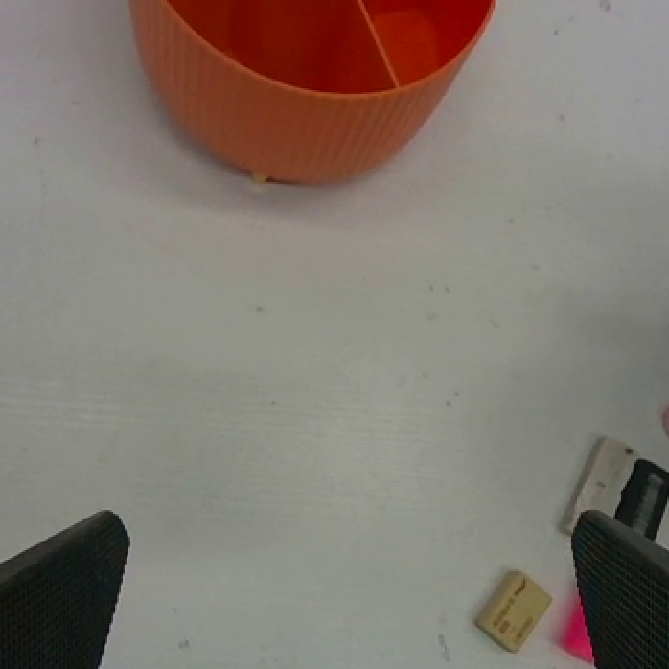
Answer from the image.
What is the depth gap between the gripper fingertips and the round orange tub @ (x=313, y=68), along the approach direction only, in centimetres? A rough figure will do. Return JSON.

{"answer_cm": 25}

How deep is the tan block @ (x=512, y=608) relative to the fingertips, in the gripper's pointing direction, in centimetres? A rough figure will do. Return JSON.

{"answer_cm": 9}

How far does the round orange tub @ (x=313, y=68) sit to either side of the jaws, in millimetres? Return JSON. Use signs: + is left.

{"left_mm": 20}

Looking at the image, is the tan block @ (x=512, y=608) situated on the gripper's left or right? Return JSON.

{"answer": "right"}

